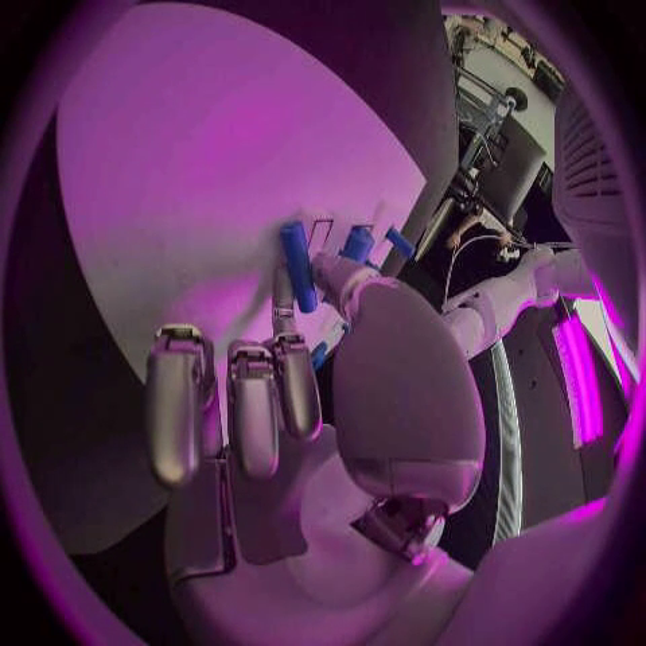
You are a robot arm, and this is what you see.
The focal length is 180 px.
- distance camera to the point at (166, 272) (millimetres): 63
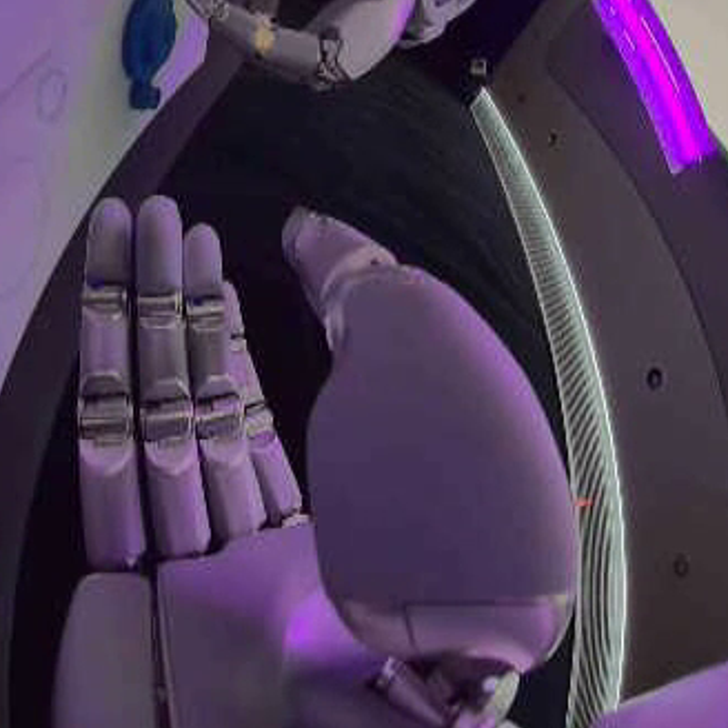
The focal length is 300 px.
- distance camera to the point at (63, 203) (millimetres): 112
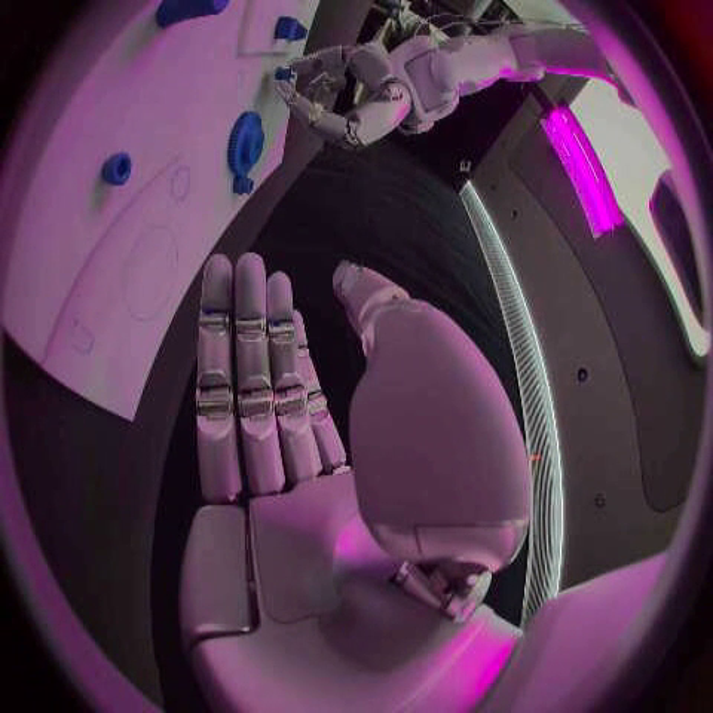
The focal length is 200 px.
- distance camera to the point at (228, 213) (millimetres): 194
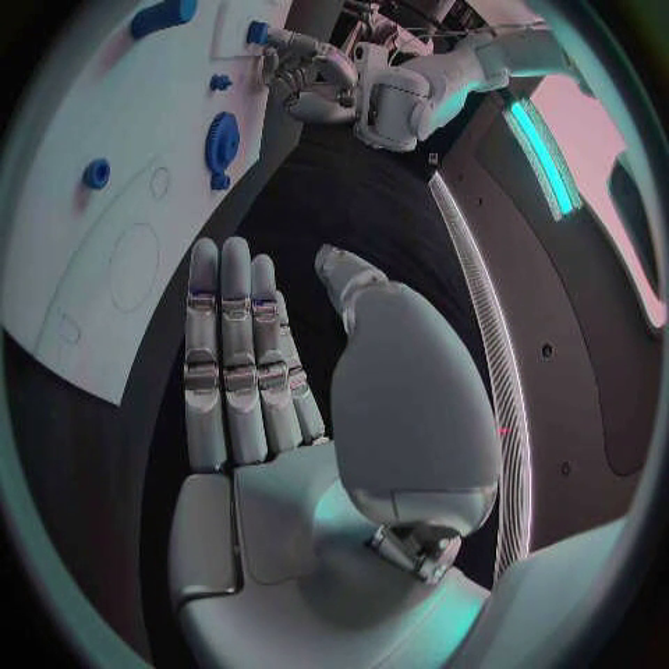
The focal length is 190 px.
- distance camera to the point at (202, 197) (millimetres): 173
